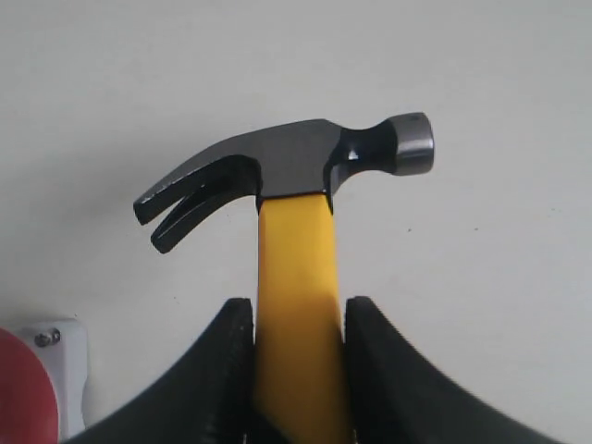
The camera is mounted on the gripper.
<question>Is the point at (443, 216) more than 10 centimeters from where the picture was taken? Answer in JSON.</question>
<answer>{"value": true}</answer>
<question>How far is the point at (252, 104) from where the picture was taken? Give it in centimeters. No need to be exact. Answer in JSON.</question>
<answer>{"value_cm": 26}</answer>
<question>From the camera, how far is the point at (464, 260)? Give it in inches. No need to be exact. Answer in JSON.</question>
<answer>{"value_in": 9}</answer>
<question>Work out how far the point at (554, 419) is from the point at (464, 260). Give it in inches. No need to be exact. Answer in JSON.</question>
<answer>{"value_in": 3}</answer>
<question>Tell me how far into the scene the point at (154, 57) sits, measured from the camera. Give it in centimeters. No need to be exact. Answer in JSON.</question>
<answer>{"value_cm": 27}</answer>
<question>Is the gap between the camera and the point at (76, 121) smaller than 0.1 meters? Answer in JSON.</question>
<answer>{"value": false}</answer>
